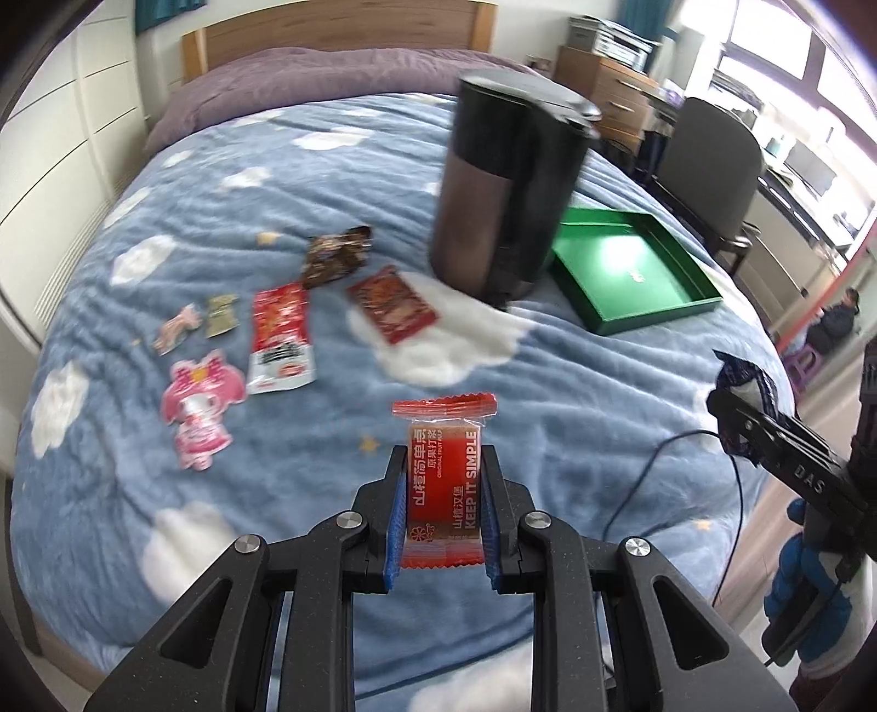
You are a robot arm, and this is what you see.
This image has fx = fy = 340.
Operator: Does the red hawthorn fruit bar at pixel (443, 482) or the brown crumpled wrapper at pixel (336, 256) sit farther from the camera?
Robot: The brown crumpled wrapper
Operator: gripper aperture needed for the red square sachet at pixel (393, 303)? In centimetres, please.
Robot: ~5.6 centimetres
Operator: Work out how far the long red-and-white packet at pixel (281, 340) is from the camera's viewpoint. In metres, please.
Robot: ~0.315 metres
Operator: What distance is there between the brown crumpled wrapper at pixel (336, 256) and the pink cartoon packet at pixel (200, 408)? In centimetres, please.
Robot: ~21.5 centimetres
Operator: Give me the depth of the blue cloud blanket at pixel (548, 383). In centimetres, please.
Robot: ~31.9 centimetres
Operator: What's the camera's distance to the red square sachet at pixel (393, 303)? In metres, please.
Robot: ~0.341 metres
